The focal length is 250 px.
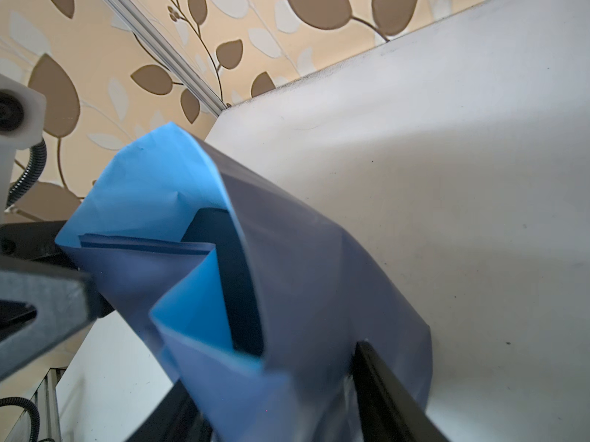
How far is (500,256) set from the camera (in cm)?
17.8

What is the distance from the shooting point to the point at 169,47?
62.8 centimetres

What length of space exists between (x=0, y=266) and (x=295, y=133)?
382 millimetres

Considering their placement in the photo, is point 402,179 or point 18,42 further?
point 18,42

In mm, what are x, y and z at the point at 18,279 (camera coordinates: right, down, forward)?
(-91, 18, 79)

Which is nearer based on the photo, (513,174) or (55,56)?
(513,174)

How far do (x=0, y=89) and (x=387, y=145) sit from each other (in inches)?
12.07

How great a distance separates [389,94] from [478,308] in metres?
0.264

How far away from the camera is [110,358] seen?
42.1 centimetres

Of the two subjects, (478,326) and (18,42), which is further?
(18,42)

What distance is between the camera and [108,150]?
581 mm

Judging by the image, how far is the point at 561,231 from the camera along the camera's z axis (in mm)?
166

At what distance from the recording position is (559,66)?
8.48 inches

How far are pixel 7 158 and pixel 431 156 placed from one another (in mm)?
314

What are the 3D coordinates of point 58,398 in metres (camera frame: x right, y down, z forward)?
(-0.454, 0.318, 0.467)

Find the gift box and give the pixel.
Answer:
[232, 283]

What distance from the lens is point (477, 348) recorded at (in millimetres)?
163

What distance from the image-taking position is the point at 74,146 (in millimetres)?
534
